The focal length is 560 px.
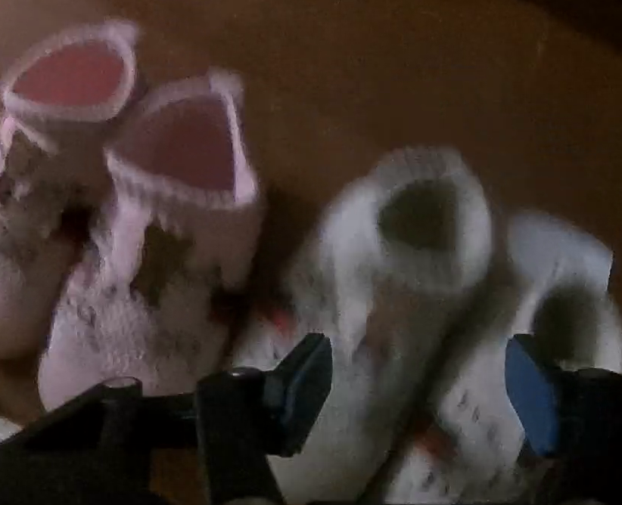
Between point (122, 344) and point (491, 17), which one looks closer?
point (122, 344)

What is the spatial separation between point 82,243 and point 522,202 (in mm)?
210

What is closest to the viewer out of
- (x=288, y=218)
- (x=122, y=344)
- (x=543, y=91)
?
(x=122, y=344)

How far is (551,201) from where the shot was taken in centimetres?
28.2

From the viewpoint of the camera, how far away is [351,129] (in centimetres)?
27.8

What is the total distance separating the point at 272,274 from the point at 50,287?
0.301 feet

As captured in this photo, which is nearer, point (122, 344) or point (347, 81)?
point (122, 344)

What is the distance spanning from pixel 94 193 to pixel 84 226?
0.042 ft

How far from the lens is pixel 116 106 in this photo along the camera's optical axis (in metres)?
0.188

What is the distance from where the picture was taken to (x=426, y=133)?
0.934 ft

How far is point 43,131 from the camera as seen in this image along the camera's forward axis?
180 mm

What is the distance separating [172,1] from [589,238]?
0.266 m

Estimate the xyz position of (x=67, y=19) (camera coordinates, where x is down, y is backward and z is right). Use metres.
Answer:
(-0.125, -0.277, -0.141)

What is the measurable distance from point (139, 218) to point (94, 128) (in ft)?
0.127

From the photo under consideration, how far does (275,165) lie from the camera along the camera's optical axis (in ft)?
0.861

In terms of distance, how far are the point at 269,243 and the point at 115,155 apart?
82 mm

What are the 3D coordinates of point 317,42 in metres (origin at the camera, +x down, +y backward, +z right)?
(-0.115, -0.298, 0.001)

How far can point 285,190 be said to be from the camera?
0.258m

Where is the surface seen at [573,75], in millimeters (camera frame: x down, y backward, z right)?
(-116, -326, 166)

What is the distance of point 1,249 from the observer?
18.6 centimetres

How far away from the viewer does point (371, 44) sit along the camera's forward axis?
304 millimetres

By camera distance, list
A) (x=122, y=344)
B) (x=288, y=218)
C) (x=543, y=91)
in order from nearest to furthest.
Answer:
(x=122, y=344) → (x=288, y=218) → (x=543, y=91)
